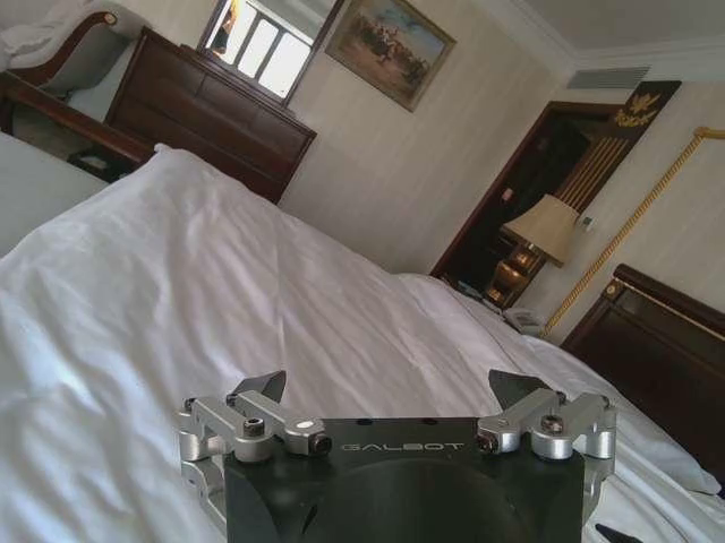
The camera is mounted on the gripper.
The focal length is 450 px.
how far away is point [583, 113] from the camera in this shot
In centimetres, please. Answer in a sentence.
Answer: The estimated depth of point [583, 113] from the camera is 323.5 centimetres.
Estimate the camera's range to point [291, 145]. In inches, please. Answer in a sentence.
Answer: Point [291, 145] lies at roughly 117.2 inches from the camera.
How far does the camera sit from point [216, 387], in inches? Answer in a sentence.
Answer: From the viewpoint of this photo, point [216, 387] is 22.9 inches away.
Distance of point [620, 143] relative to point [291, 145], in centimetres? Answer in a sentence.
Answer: Point [291, 145] and point [620, 143] sit about 208.9 centimetres from each other.
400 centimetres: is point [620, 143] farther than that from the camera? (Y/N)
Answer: N
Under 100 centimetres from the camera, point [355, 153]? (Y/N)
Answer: N
